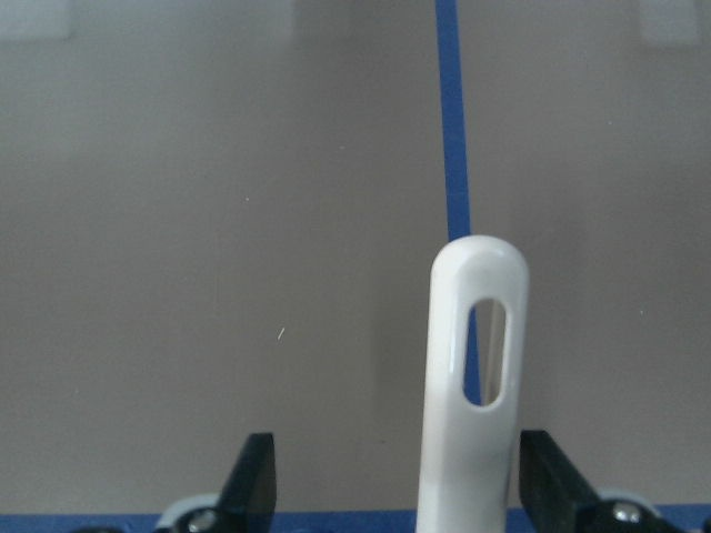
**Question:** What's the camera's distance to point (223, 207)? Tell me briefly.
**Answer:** Point (223, 207) is at a depth of 22 centimeters.

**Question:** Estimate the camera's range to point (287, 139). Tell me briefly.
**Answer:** From the viewpoint of this photo, point (287, 139) is 23 centimeters away.

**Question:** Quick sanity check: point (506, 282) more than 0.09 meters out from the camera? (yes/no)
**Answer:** Yes.

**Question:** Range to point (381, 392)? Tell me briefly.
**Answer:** From where the picture was taken, point (381, 392) is about 21 centimeters away.

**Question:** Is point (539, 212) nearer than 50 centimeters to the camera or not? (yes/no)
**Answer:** Yes.

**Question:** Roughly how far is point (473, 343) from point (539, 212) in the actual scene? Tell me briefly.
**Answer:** Between point (473, 343) and point (539, 212), the distance is 6 centimeters.

